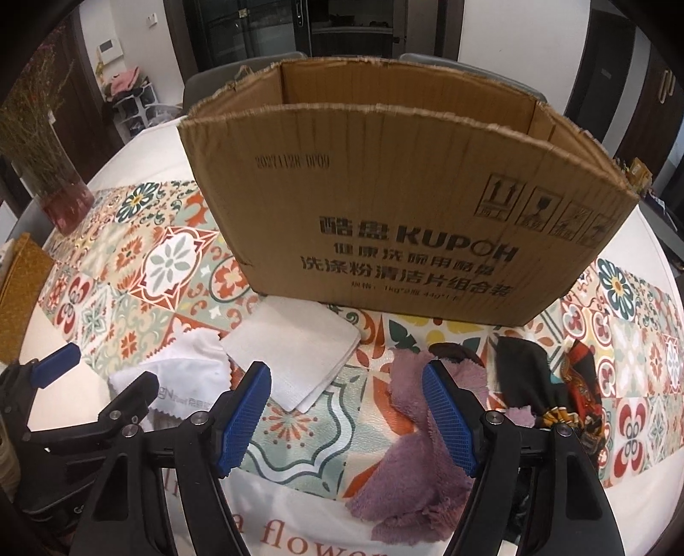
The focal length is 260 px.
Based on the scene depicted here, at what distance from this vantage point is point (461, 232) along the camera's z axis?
114 millimetres

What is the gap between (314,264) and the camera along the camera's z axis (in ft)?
0.524

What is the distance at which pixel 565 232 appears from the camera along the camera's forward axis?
0.307ft

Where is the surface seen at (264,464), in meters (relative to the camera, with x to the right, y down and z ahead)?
(-0.057, 0.120, 0.152)

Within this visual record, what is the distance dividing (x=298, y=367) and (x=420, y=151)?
0.159 meters

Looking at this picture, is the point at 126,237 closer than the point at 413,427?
No

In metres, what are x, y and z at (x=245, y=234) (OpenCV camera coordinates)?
(-0.058, -0.035, 0.143)

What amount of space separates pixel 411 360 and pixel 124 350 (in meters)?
0.272

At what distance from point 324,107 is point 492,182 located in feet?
0.228

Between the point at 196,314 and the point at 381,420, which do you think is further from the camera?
the point at 196,314

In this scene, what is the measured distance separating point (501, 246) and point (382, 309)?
103 mm

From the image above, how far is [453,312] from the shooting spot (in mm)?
183

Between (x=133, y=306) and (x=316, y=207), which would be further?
(x=133, y=306)

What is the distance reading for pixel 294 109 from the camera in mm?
76

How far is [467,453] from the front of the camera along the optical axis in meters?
0.066

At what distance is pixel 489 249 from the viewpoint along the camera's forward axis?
119mm

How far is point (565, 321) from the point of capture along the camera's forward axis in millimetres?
193
